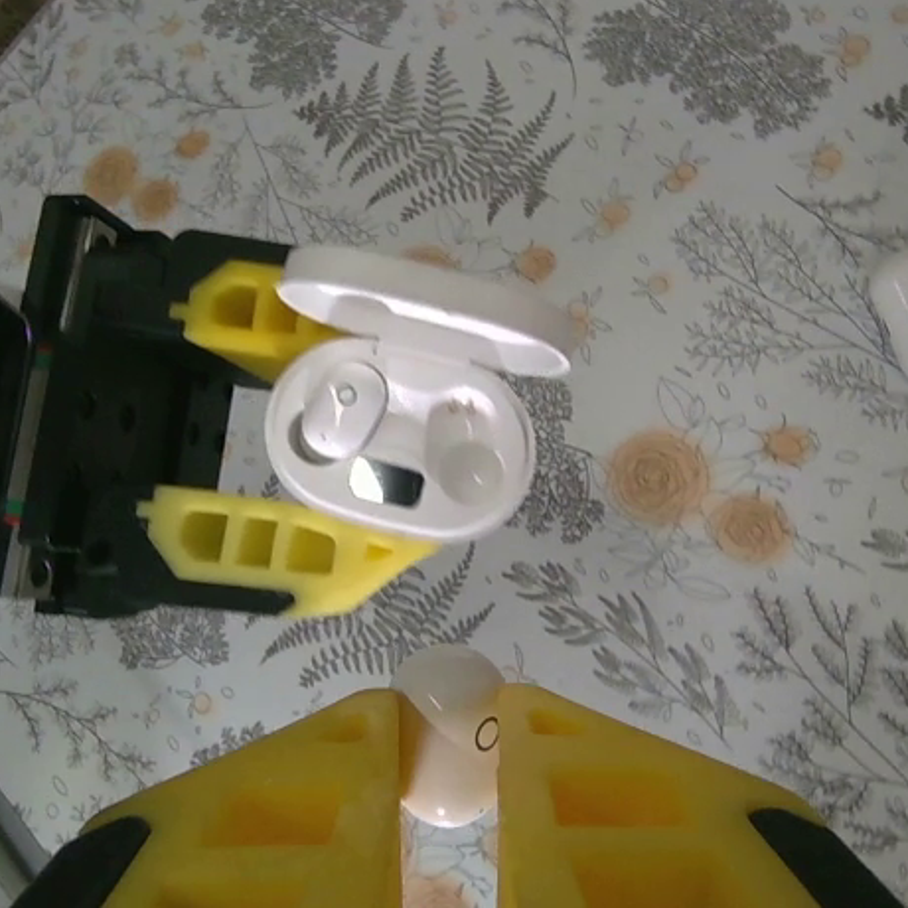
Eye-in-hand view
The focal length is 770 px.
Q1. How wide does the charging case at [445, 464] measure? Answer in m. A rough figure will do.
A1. Approximately 0.05 meters.

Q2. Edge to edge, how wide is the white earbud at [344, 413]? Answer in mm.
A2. Approximately 15 millimeters.

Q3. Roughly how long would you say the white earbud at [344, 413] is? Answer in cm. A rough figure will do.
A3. Best guess, 2 centimeters.

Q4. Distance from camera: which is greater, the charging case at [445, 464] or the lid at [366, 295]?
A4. The charging case lies farther out.

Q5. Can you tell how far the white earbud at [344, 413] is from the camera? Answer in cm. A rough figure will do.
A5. 16 centimeters, roughly.

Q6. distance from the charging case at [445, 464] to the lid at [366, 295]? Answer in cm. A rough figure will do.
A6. Looks like 5 centimeters.

